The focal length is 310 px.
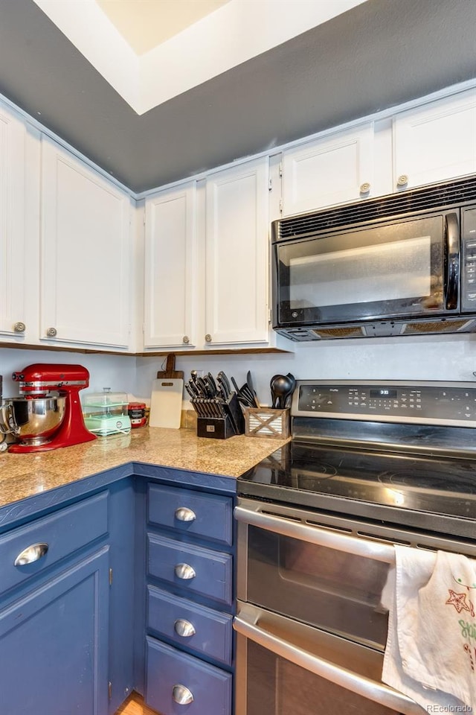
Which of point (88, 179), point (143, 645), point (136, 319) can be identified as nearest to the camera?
point (143, 645)

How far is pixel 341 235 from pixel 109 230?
1118mm

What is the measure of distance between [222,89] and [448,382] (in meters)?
1.38

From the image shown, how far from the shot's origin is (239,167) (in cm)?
145

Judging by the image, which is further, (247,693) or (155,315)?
(155,315)

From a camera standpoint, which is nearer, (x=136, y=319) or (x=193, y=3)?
(x=193, y=3)

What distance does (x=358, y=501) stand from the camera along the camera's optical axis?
0.78 meters

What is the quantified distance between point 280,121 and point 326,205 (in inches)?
15.1

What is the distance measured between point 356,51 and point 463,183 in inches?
21.1

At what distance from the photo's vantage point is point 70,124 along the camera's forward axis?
1.25m

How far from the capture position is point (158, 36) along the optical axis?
1.17 metres

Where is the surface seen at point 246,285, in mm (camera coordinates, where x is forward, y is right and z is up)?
(1407, 39, 325)

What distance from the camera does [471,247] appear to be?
977 millimetres

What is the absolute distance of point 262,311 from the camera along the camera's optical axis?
136cm

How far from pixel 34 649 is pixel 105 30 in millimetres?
1892

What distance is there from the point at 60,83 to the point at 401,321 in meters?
1.43

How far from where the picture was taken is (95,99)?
1142 millimetres

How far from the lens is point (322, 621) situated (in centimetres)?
81

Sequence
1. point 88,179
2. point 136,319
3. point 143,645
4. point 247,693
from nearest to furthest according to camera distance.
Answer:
point 247,693 → point 143,645 → point 88,179 → point 136,319

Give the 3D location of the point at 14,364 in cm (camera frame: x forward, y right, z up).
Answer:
(140, -101, -3)

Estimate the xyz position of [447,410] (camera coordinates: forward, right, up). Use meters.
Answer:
(1.20, 0.81, -0.20)

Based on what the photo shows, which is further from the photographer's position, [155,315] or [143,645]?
[155,315]

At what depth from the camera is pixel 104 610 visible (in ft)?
3.28
